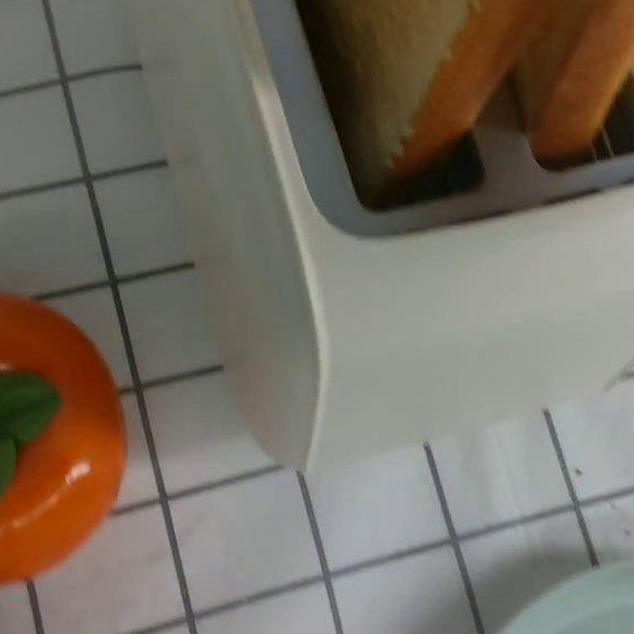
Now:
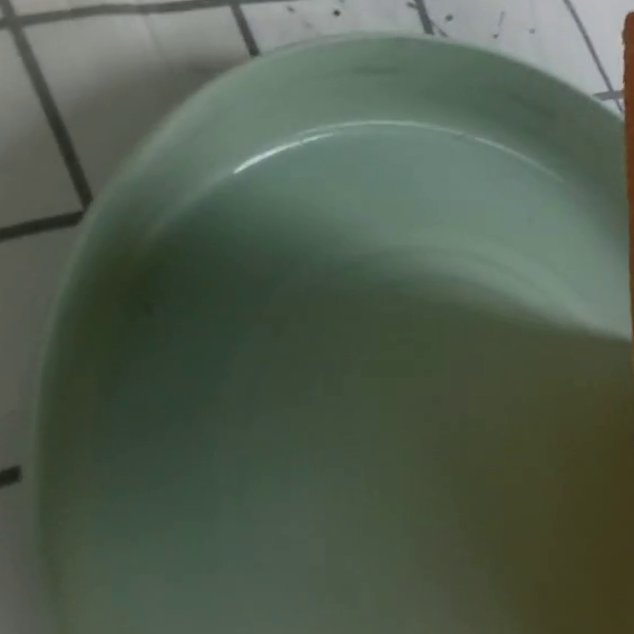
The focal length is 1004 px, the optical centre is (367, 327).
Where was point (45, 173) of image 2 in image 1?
[463, 630]
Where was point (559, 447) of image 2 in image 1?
out of view
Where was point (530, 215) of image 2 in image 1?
out of view
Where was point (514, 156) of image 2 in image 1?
out of view
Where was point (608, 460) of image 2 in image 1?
out of view
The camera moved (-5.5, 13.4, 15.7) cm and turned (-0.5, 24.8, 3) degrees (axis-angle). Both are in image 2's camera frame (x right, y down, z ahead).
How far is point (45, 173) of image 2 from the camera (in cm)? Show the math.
Match in image 1: (463, 630)
Lens distortion: small
With the camera's turn undone = (463, 630) rotated by (0.5, -24.8, -3) degrees = (32, 642)
Disparity in y = 642 − 173 = 469 px
Pixels from centre = 642 − 327 = 315 px
Depth = (focal length × move down − pixels from centre × move ahead) / disparity = (1004 × 13.4 − 315 × 15.7) / 469 = (13453.6 − 4945.5) / 469 = 8508.1 / 469 = 18.1 cm
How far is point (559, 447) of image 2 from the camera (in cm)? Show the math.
Match in image 1: out of view, so can't triangulate
Estimated depth ≈ 22.4 cm
